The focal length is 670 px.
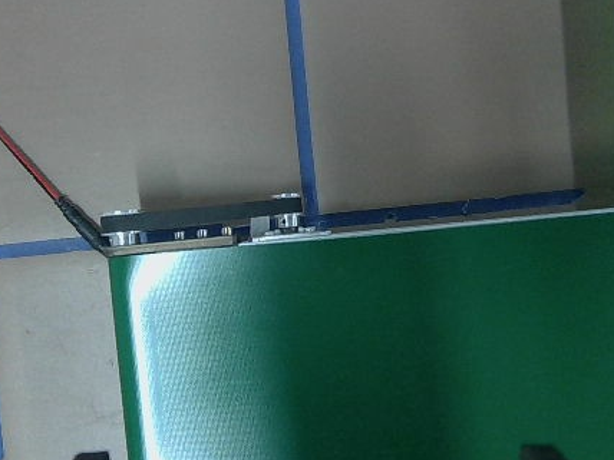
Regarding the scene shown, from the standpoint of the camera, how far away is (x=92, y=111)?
455 millimetres

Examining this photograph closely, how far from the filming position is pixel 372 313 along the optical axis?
0.40 m

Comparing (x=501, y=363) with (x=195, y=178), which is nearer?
(x=501, y=363)

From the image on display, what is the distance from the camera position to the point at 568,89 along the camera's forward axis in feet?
1.54

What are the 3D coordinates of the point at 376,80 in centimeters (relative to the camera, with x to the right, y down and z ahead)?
(4.8, -10.3, 46.4)

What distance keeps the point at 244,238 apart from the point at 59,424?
0.667ft

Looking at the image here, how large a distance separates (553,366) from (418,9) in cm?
24.9

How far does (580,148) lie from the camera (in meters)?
0.47

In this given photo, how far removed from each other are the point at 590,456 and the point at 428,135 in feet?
0.74

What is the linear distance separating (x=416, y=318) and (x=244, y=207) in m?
0.12

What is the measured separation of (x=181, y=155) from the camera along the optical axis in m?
0.46

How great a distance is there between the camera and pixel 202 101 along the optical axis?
45.9cm

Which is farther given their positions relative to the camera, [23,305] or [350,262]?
[23,305]

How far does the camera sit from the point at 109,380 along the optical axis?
0.47 m

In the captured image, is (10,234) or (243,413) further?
(10,234)

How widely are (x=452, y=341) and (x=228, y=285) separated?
0.445 feet

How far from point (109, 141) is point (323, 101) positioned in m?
0.15

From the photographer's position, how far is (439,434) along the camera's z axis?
0.40 metres

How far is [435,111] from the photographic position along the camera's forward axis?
466 millimetres

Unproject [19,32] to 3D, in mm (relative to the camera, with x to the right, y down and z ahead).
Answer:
(-200, -138, 450)

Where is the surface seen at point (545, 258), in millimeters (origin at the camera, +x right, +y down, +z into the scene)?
(139, 17, 400)
